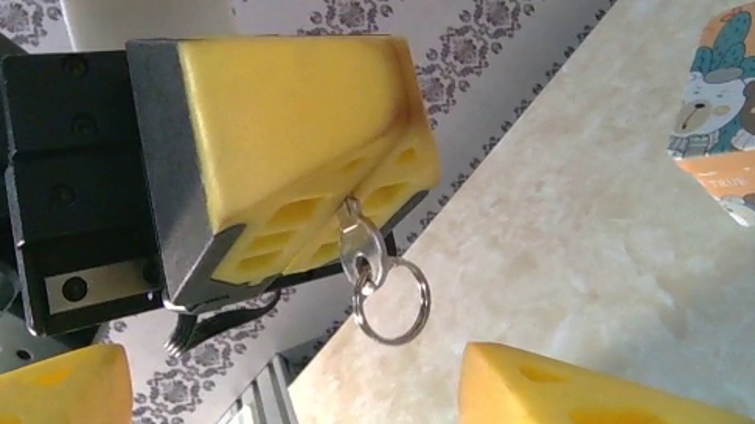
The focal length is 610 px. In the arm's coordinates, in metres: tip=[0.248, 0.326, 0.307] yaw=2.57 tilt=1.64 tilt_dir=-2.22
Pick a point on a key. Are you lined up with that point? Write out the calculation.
Key: at (353, 227)
Going straight down, the gripper lands: below the image
Error right in the image: about 0.014 m
Error up in the image: about 0.033 m
Image right, in the arm's axes = (cos(yaw), sin(yaw)) = (cos(2.57), sin(2.57)) = (-0.841, 0.541)
Image up, in the arm's axes = (-sin(yaw), cos(yaw)) = (-0.541, -0.841)
Move = error right * image right + error up * image up = 0.014 * (-0.841, 0.541) + 0.033 * (-0.541, -0.841) = (-0.030, -0.020) m
Goal = tip + move = (0.248, 0.326) + (-0.030, -0.020) = (0.218, 0.306) m
Distance to move = sqrt((-0.030)^2 + (-0.020)^2) = 0.036 m
Lined up (within 0.02 m)? 0.036 >= 0.02, so no
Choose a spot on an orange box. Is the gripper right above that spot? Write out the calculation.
Orange box: at (727, 114)
Going straight down, the gripper lands: below the image
Error right in the image: about 0.142 m
Error up in the image: about 0.259 m
Image right, in the arm's axes = (cos(yaw), sin(yaw)) = (cos(2.57), sin(2.57)) = (-0.841, 0.541)
Image up, in the arm's axes = (-sin(yaw), cos(yaw)) = (-0.541, -0.841)
Move = error right * image right + error up * image up = 0.142 * (-0.841, 0.541) + 0.259 * (-0.541, -0.841) = (-0.260, -0.141) m
Goal = tip + move = (0.248, 0.326) + (-0.260, -0.141) = (-0.012, 0.185) m
Distance to move = sqrt((-0.260)^2 + (-0.141)^2) = 0.296 m
Lined up (within 0.02 m)? 0.296 >= 0.02, so no
